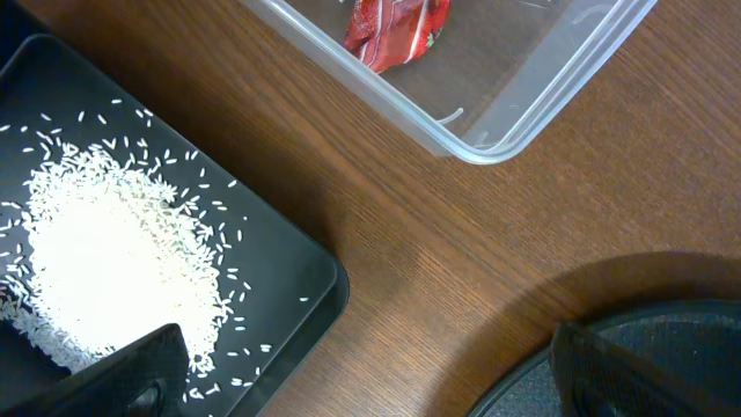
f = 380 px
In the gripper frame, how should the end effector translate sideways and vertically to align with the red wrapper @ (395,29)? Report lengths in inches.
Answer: right by 0.5 inches and up by 2.8 inches
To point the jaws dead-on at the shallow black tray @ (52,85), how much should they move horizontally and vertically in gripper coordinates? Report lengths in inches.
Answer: left by 8.0 inches and up by 1.5 inches
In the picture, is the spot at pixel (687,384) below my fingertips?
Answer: yes
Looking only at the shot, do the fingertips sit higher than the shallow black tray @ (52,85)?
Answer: no
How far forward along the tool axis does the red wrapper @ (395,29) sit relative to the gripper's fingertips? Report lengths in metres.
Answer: about 0.169 metres
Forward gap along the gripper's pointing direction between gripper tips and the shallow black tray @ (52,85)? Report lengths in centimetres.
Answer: about 17.5 centimetres
